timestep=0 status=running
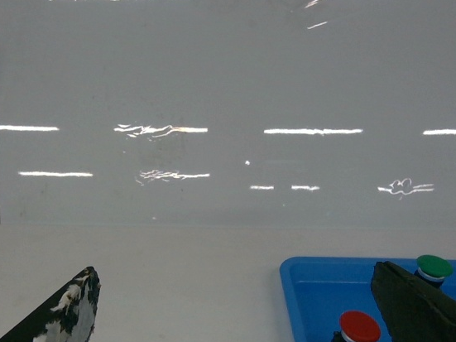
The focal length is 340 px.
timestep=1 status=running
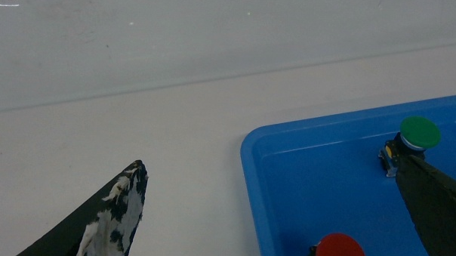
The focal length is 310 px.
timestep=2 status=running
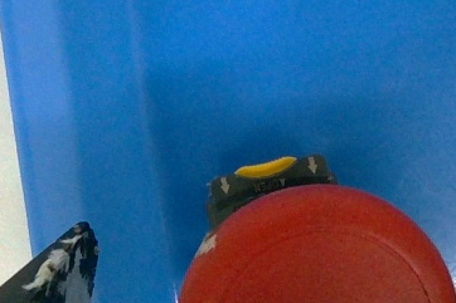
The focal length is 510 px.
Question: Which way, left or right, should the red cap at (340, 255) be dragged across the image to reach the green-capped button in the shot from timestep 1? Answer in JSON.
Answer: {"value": "right"}

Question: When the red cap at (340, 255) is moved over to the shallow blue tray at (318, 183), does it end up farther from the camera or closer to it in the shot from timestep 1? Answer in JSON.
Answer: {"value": "farther"}

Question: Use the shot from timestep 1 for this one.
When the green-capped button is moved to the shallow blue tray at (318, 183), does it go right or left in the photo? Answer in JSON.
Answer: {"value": "left"}

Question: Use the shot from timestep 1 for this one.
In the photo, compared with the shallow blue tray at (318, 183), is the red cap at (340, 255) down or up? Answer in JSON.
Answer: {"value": "down"}

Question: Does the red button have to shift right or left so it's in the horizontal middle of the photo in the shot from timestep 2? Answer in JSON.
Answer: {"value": "left"}

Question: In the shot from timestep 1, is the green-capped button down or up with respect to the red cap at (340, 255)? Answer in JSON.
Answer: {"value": "up"}

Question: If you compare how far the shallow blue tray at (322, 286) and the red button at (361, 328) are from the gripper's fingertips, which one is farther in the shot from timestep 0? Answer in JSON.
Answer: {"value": "shallow blue tray"}

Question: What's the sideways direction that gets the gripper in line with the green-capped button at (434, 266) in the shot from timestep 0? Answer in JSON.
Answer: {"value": "right"}

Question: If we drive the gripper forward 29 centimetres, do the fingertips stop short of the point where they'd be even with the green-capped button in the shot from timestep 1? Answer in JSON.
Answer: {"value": false}

